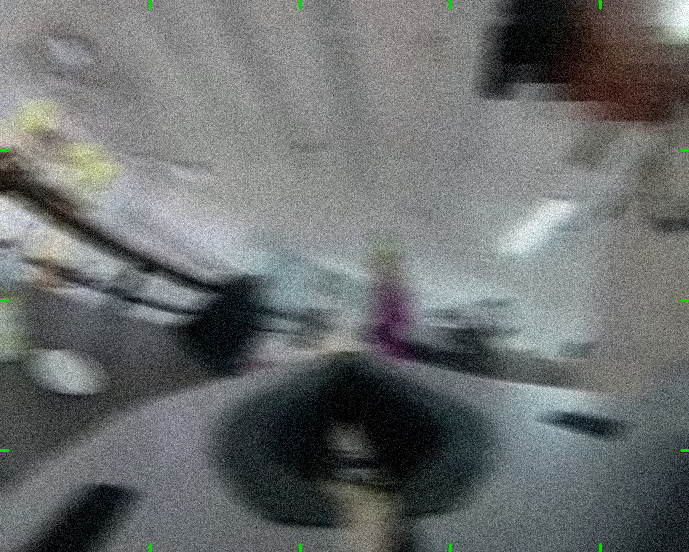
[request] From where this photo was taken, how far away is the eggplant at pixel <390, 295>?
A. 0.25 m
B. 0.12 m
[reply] A
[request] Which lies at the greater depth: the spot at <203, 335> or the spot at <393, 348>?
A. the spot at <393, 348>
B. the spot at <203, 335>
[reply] B
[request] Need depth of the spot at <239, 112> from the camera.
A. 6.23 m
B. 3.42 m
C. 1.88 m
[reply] B
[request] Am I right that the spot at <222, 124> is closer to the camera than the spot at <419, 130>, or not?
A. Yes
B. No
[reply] B
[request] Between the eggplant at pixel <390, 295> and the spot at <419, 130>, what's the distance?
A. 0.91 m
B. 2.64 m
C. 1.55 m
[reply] B
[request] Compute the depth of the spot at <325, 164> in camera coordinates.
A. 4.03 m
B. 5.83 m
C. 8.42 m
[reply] A
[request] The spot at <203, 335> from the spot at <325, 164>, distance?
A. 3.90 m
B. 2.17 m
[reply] A
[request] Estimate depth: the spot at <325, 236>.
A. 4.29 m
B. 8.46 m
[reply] A
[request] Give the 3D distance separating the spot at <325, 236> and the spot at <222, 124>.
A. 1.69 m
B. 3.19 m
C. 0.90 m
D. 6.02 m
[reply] B
